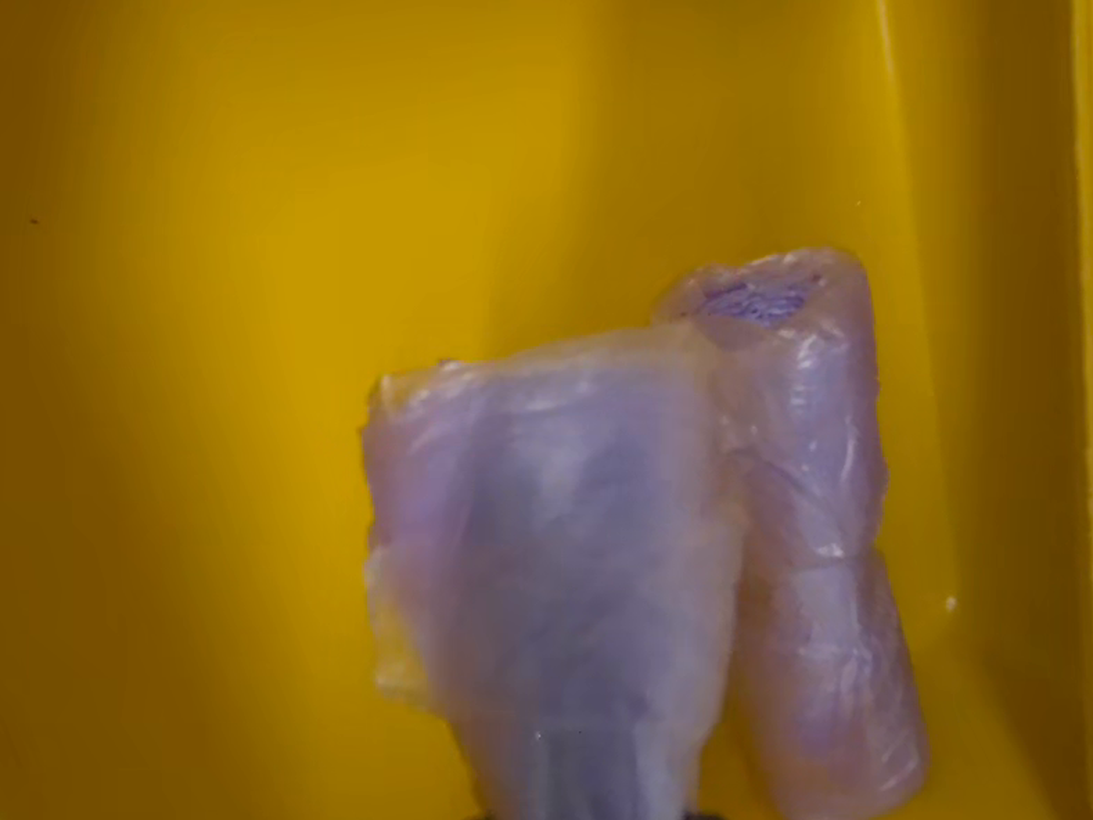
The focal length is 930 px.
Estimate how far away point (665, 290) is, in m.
0.172
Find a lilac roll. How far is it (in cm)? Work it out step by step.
Position in the image: (787, 313)
Endpoints: (755, 262), (869, 817)
Size in the image = √((869 − 755)² + (817 − 262)²) = 567 px
Physical size ≈ 9.9 cm
Depth = focal length × physical size ÷ size in the image = 930 × 9.9 ÷ 567 = 16.2 cm
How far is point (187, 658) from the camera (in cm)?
13.9
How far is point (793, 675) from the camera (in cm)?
16.5
